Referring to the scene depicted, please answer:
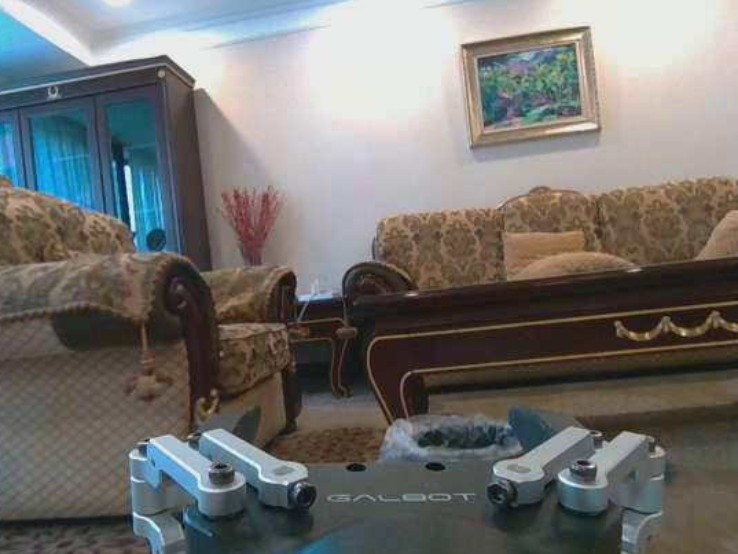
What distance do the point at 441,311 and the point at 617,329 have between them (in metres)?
0.424

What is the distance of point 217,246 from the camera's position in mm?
3681

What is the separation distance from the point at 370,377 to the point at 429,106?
8.426 feet

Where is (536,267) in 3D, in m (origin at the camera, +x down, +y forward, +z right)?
(-0.044, 2.663, 0.820)

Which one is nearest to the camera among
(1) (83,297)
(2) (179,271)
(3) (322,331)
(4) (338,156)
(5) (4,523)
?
(1) (83,297)

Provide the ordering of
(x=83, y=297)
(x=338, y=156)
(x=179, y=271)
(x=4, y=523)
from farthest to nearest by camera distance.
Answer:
(x=338, y=156)
(x=4, y=523)
(x=179, y=271)
(x=83, y=297)

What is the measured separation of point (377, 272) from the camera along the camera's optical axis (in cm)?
260.7

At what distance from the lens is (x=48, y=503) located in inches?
50.56

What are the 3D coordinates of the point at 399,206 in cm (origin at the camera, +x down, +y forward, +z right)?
(-45.0, 353.5, 19.9)

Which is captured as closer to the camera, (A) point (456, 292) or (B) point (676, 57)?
(A) point (456, 292)

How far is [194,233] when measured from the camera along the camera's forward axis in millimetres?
3462

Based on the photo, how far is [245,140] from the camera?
366.9 cm

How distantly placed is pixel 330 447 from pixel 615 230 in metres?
2.120

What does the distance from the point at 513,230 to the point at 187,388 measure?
2319 millimetres

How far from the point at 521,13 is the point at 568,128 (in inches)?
31.52

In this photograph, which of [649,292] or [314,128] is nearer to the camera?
[649,292]

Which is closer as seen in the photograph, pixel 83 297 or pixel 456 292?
pixel 83 297

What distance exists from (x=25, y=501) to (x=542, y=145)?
3213 millimetres

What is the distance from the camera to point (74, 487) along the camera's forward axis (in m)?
1.276

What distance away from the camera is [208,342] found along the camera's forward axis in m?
1.391

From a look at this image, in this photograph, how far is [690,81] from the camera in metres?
3.353

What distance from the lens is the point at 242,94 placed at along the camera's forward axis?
3.682 m

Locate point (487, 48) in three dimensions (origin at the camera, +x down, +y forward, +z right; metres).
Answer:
(-1.445, 3.485, 0.752)
